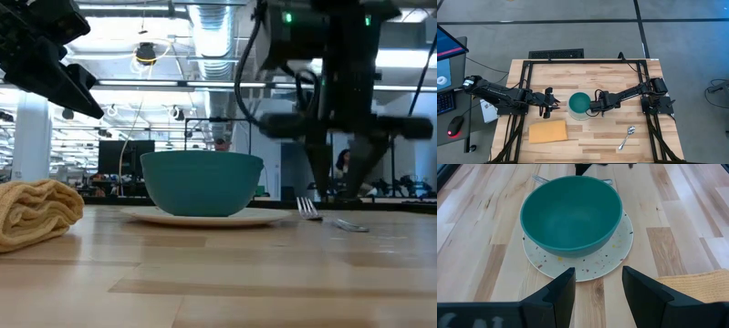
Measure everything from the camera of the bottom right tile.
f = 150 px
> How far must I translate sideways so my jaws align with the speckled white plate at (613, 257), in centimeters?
Right 3.7 cm
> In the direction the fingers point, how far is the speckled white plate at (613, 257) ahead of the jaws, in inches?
About 5.1 in
